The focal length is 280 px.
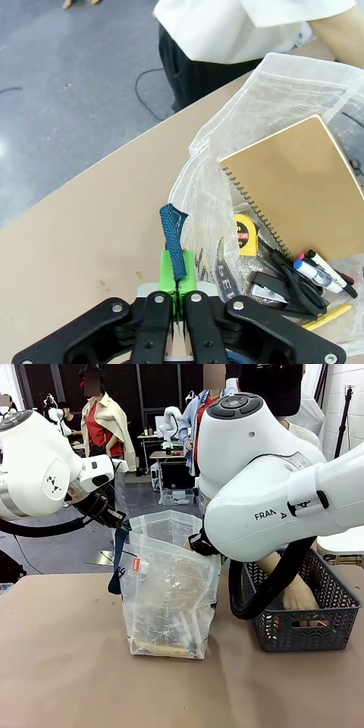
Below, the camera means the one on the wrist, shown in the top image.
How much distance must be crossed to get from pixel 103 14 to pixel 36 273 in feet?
6.85

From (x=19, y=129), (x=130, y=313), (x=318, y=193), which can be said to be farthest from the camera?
(x=19, y=129)

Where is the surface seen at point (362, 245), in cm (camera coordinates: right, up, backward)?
(19.7, -6.8, -25.1)

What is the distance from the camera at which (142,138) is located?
43.5cm

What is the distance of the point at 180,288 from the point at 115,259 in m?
0.30

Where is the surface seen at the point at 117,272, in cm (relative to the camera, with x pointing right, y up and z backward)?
(-9.6, -13.4, -38.4)

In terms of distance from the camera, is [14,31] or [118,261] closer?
[118,261]

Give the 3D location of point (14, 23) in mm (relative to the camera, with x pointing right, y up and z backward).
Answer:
(-1543, 1488, -1912)

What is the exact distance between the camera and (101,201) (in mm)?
414

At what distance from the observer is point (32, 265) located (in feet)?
1.29

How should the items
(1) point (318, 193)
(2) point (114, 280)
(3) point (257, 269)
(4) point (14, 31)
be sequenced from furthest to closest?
(4) point (14, 31), (2) point (114, 280), (3) point (257, 269), (1) point (318, 193)

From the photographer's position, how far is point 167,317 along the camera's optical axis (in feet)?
0.30

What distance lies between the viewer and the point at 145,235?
0.40 m

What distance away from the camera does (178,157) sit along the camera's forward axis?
42.6cm

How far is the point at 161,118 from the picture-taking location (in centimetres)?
149.7

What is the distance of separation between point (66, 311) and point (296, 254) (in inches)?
13.59

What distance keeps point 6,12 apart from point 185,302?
10.275ft

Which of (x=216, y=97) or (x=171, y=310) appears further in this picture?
(x=216, y=97)

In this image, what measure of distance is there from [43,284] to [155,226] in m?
0.21

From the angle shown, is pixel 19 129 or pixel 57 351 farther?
pixel 19 129

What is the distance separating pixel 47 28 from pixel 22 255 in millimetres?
2163

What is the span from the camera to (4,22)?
193.5 cm

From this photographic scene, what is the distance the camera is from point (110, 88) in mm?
1582
